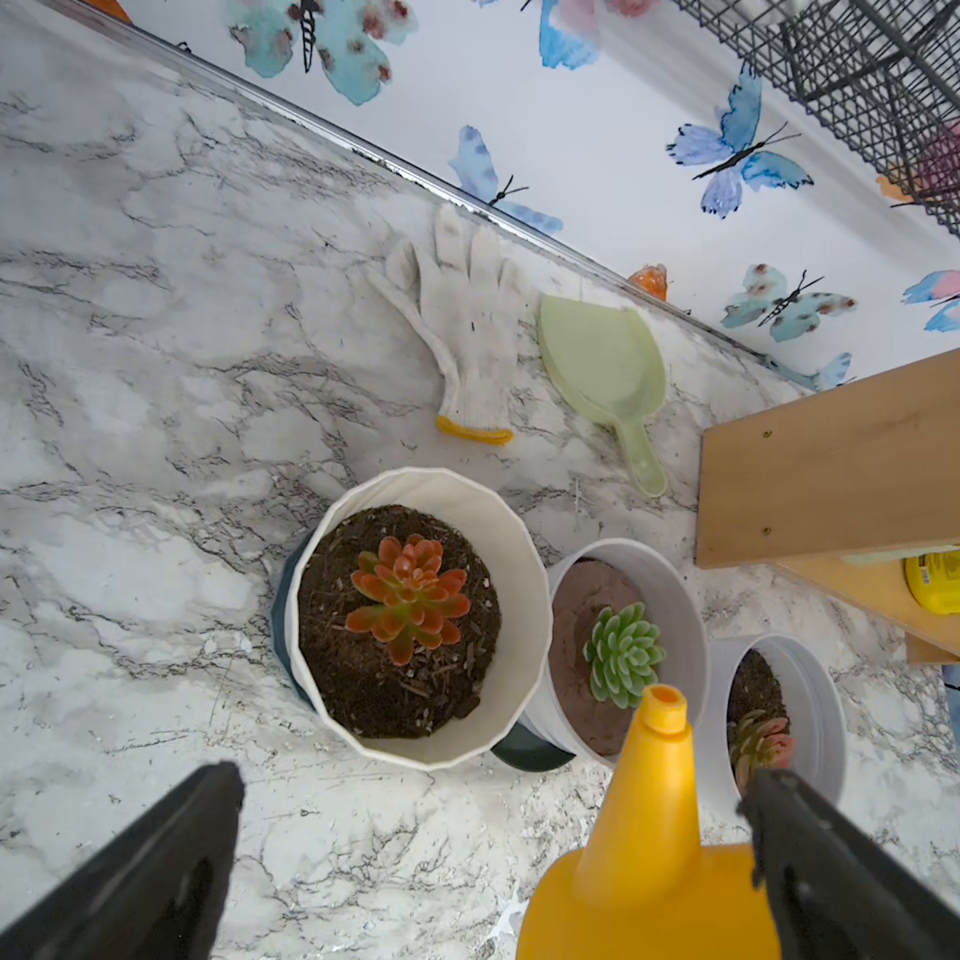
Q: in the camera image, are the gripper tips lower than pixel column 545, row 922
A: no
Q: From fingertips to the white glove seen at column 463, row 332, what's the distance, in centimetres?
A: 40.8cm
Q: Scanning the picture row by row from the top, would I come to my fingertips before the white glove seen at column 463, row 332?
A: no
